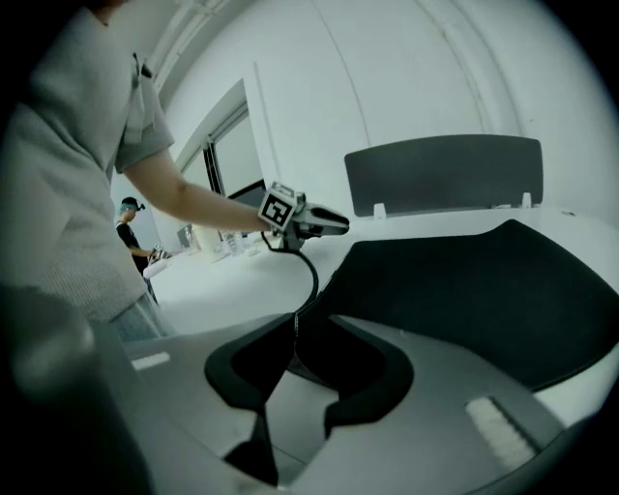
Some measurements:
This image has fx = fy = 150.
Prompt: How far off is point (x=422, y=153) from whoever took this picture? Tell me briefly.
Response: Roughly 359 mm.

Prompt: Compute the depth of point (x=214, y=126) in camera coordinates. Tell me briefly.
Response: Somewhere near 951 mm.

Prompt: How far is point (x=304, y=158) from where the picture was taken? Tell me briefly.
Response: Roughly 652 mm.

